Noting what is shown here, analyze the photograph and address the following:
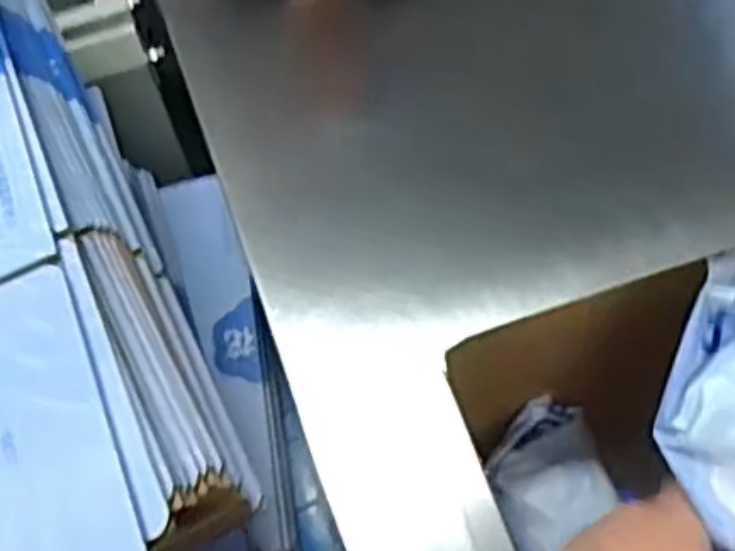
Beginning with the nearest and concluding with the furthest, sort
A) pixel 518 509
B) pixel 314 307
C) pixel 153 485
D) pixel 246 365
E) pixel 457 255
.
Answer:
pixel 153 485 → pixel 518 509 → pixel 314 307 → pixel 457 255 → pixel 246 365

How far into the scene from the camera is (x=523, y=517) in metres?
0.518

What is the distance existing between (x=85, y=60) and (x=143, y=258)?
38.1 centimetres

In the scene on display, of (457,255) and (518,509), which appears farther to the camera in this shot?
(457,255)

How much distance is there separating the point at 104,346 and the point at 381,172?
0.443 m

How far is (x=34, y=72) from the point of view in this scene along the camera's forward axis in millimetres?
676

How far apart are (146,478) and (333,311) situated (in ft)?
1.026

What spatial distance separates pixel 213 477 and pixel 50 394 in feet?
0.301

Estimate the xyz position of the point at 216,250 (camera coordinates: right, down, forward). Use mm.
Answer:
(-167, -30, 1065)

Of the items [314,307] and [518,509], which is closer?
[518,509]

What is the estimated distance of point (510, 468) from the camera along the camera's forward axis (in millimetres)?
537

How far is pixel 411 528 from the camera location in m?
0.667

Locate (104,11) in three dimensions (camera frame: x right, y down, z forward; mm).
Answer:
(-275, -276, 976)

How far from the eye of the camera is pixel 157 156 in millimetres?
1081

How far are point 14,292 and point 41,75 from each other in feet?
0.784

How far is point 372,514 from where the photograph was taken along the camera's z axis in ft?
2.188

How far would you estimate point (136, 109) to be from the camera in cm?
102.7

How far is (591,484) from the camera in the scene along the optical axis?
529 mm

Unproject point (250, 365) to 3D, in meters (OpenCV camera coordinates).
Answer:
(-0.112, 0.084, 0.935)

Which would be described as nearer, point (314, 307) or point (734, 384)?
point (734, 384)

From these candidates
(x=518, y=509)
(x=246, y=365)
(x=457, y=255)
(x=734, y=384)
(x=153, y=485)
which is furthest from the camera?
(x=246, y=365)

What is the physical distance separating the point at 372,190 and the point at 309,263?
12.4cm

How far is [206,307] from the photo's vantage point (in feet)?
3.374
